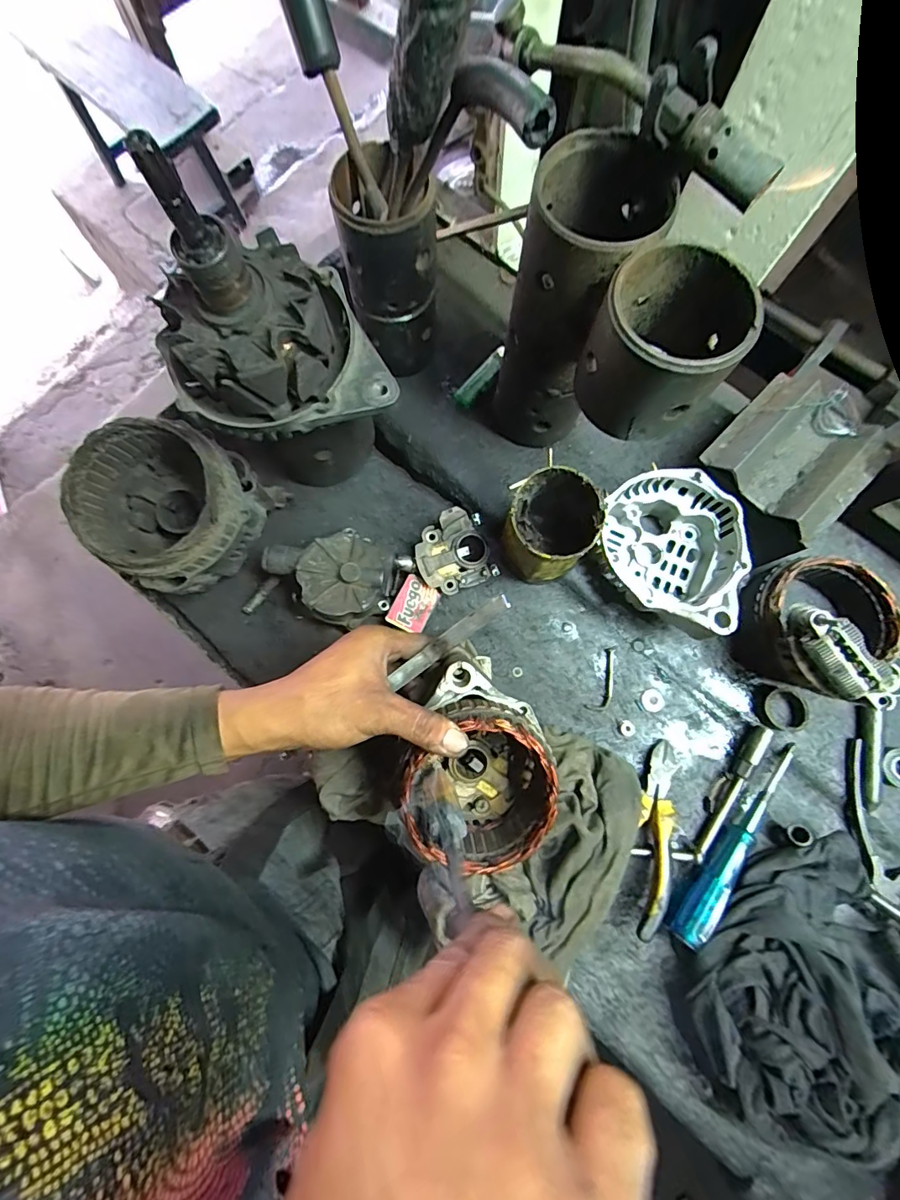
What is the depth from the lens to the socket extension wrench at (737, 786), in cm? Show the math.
Edge pixels: (764, 725), (692, 857)
Physical size parallel to the image plane ≈ 13.5 cm
Size in the image = √((764 - 692)² + (857 - 725)²) = 150 px
Focal length ≈ 470 px
Distance from the camera = focal length × physical size / size in the image = 470 × 13.5 / 150 = 42.3 cm
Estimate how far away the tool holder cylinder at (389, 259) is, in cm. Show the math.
Edge pixels: (367, 142), (418, 373)
Physical size parallel to the image plane ≈ 21.7 cm
Size in the image = √((418 - 367)² + (373 - 142)²) = 237 px
Distance from the camera = focal length × physical size / size in the image = 470 × 21.7 / 237 = 43.0 cm
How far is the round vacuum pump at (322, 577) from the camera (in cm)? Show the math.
Edge pixels: (244, 606), (388, 606)
Physical size parallel to the image plane ≈ 13.9 cm
Size in the image = 388 - 244 = 144 px
Distance from the camera = focal length × physical size / size in the image = 470 × 13.9 / 144 = 45.4 cm
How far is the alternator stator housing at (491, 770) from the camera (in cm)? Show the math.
Edge pixels: (478, 658), (478, 875)
Physical size parallel to the image plane ≈ 16.8 cm
Size in the image = 875 - 658 = 217 px
Distance from the camera = focal length × physical size / size in the image = 470 × 16.8 / 217 = 36.4 cm
